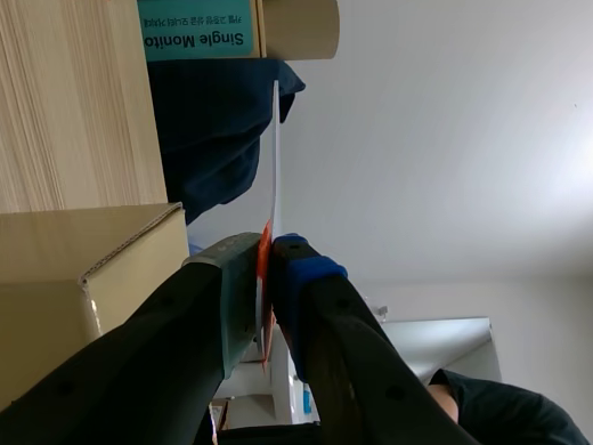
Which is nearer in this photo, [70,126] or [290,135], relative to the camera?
[70,126]

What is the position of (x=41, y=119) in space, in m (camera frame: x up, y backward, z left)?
(0.065, -0.287, 0.161)

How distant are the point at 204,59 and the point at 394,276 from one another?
199.5 cm

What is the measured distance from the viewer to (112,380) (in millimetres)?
64

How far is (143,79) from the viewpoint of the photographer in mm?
445

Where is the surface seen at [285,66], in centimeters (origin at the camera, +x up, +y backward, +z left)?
(20.0, -58.0, 1.4)

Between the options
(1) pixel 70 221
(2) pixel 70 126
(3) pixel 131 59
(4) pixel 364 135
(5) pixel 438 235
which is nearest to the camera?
(1) pixel 70 221

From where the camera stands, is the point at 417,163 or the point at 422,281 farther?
the point at 422,281

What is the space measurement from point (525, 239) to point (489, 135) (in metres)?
0.787

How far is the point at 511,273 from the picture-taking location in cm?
226.7

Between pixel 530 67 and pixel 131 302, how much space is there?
4.088 ft

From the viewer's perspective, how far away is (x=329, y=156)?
4.840ft

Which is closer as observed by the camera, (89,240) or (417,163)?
(89,240)

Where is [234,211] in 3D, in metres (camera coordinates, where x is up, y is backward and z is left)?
(0.041, -1.754, 0.241)

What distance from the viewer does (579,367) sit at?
217.5 centimetres

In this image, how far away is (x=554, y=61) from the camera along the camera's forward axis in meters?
1.108

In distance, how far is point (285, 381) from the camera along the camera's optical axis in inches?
80.01

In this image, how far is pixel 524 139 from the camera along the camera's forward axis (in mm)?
1363

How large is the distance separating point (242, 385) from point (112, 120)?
205.7 centimetres

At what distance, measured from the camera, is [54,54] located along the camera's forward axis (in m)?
0.304

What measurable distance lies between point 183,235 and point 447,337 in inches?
98.67

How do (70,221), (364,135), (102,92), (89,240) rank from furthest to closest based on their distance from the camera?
(364,135)
(102,92)
(70,221)
(89,240)

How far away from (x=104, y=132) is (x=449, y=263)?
204.8cm
